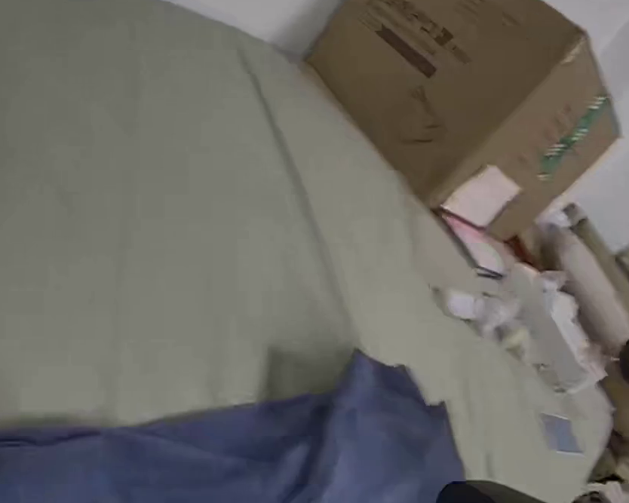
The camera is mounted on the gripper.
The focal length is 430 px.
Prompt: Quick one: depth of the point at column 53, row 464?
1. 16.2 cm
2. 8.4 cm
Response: 1

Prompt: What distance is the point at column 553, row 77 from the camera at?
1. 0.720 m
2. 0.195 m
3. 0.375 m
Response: 1

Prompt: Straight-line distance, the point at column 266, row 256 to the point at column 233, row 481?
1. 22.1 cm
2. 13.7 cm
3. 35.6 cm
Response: 1

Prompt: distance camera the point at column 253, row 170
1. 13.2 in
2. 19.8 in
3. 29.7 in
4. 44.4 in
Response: 2

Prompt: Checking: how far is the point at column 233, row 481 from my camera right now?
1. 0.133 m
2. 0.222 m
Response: 2

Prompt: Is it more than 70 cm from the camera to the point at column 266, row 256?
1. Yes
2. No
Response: 2

